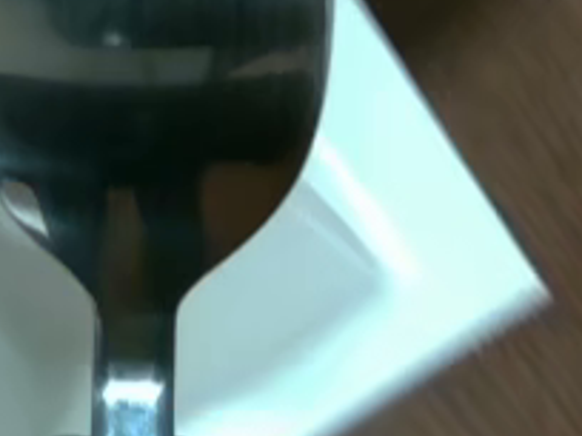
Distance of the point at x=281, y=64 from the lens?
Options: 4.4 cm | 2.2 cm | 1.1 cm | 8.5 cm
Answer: 8.5 cm
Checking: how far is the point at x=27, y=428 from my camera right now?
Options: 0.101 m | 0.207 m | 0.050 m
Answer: 0.207 m
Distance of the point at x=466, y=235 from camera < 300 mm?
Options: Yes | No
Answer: Yes
